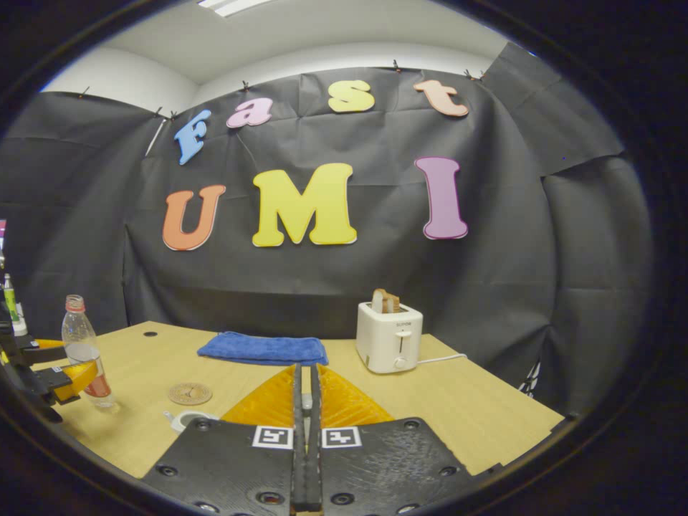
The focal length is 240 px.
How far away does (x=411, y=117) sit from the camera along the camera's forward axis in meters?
0.723

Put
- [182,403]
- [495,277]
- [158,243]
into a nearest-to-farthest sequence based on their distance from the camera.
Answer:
[182,403]
[495,277]
[158,243]

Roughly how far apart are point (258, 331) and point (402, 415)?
58.9 centimetres

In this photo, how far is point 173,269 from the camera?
2.448 feet

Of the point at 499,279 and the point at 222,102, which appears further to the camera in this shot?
the point at 222,102

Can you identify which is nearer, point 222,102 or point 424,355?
point 424,355

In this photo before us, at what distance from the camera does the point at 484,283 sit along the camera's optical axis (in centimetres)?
62.3

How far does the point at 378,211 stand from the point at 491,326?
0.560 meters

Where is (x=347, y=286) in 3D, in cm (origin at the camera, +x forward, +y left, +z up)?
(71.1, -1.1, -9.9)

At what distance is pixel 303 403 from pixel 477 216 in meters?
0.732

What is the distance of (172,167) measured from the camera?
85.2 cm

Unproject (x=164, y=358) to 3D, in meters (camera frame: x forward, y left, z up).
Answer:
(0.434, 0.483, -0.321)

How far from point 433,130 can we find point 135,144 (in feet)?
5.174

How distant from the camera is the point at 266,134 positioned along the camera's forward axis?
0.811 meters

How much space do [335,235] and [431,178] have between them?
0.377 m

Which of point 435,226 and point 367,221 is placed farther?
point 367,221

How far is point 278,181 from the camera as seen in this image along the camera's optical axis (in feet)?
2.540

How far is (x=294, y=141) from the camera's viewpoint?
0.798m

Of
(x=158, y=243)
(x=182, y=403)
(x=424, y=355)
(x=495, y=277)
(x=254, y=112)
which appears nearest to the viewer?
(x=182, y=403)

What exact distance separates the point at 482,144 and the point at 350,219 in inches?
23.84

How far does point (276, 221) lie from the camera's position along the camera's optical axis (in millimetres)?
760

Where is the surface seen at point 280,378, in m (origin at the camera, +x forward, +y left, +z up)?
(0.113, 0.034, -0.079)

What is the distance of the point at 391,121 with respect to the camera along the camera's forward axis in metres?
0.749
